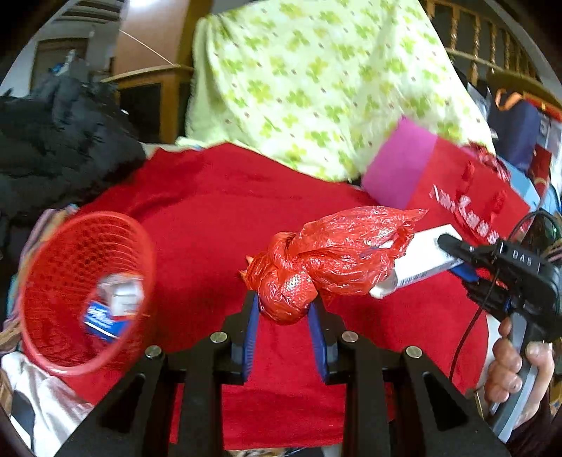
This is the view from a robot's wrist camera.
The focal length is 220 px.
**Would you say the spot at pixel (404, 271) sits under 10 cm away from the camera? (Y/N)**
N

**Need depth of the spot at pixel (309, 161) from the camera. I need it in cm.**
approx. 92.7 cm

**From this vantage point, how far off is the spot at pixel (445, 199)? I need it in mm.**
approx. 458 mm

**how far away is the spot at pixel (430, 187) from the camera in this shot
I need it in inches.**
approx. 18.9 in

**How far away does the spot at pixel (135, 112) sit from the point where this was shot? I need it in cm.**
approx. 71.6 cm

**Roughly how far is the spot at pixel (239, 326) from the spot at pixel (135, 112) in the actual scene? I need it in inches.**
approx. 44.5 in

